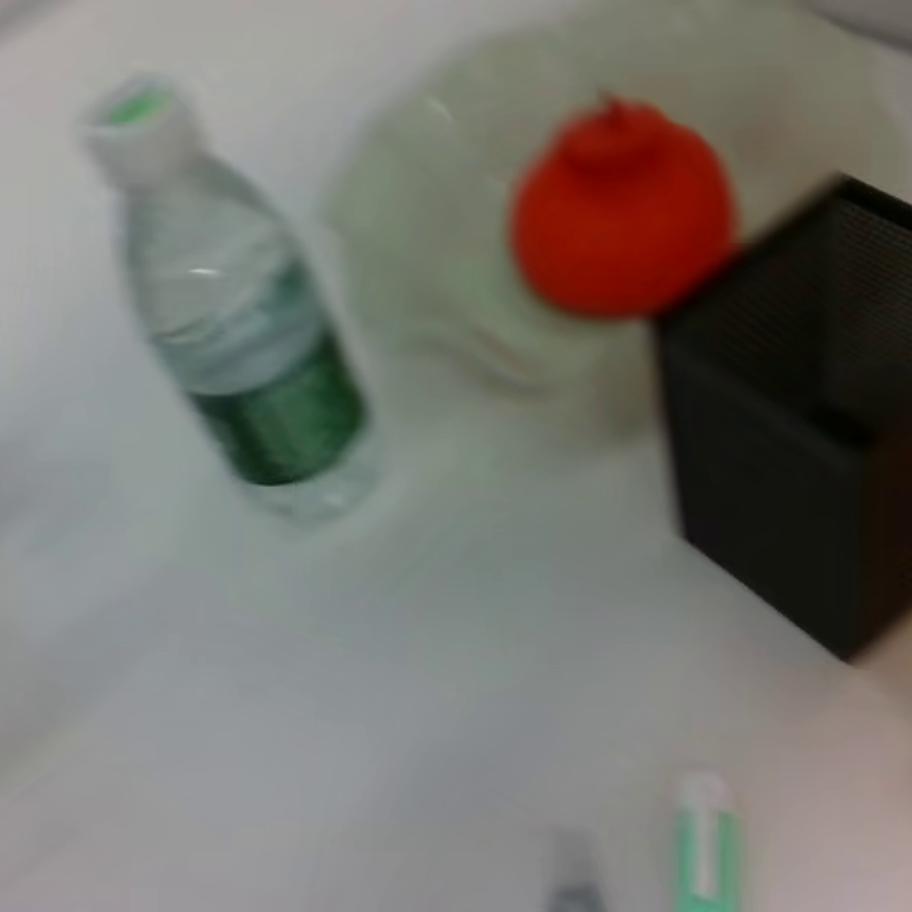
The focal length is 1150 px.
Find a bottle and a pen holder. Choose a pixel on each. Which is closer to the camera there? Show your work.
Bottle: pixel (238, 333), depth ≈ 36.9 cm
Pen holder: pixel (819, 437), depth ≈ 27.9 cm
Compare the depths: 27.9 < 36.9
Answer: pen holder
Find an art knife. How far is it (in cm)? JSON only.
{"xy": [703, 836], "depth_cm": 33.4}
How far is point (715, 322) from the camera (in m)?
0.328
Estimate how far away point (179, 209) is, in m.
0.347
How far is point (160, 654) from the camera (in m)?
0.429
